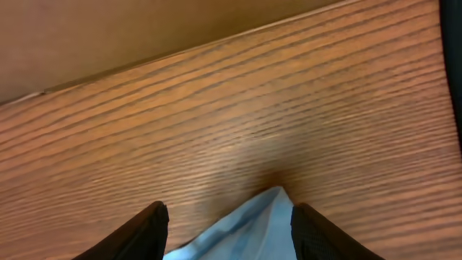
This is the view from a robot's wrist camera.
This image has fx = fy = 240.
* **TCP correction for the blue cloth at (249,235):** 14 mm to the right and 57 mm down
